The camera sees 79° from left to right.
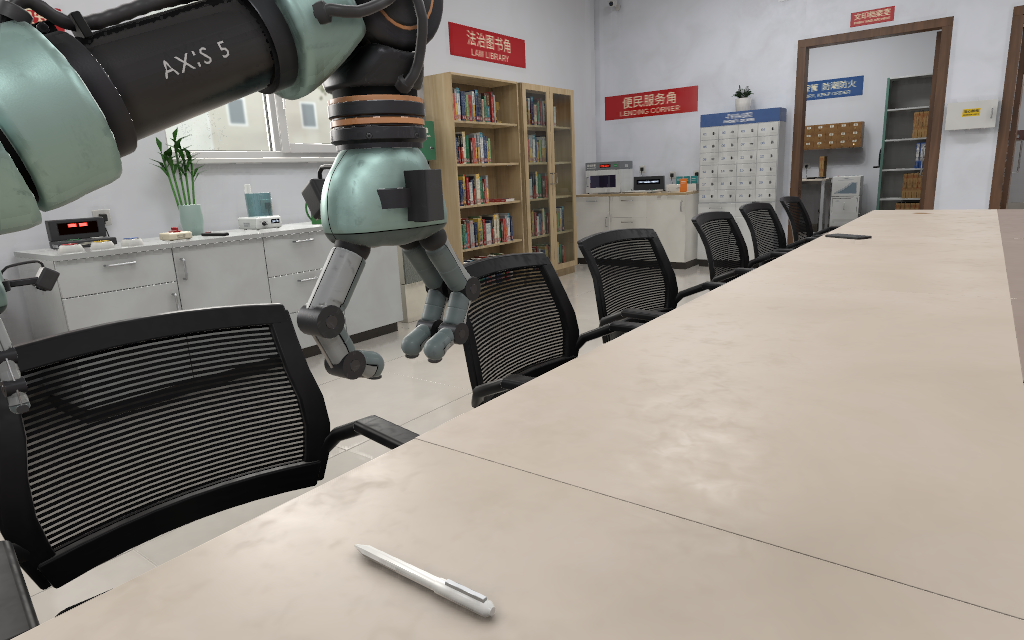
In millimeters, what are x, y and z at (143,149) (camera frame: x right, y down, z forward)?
(-2038, -943, 3428)

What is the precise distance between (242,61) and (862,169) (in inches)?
402.28

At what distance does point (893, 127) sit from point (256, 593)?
9.56m

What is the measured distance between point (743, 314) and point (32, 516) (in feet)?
4.06

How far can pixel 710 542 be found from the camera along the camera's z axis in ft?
1.64

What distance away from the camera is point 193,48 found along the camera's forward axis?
288mm

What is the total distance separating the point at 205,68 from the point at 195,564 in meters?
0.40

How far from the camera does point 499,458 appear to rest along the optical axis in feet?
2.18

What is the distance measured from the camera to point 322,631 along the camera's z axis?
420 millimetres

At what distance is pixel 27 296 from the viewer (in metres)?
3.02

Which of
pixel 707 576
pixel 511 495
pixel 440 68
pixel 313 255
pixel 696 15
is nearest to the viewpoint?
pixel 707 576

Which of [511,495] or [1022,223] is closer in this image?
[511,495]

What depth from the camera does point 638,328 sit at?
118.3 cm

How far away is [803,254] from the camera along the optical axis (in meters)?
2.03

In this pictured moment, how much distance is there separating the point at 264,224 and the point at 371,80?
3.63 meters

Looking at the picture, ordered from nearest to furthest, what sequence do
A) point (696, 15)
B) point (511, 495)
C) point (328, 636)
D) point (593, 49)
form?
point (328, 636)
point (511, 495)
point (696, 15)
point (593, 49)

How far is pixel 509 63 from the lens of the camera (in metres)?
5.90

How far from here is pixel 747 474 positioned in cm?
60.6

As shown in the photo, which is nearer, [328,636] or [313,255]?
[328,636]

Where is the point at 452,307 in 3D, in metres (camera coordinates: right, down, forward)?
(-0.043, -0.009, 0.449)

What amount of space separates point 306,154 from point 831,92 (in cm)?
785.6

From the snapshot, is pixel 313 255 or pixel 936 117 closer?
pixel 313 255

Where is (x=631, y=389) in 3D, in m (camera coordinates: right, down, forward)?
(0.165, 0.096, 0.856)
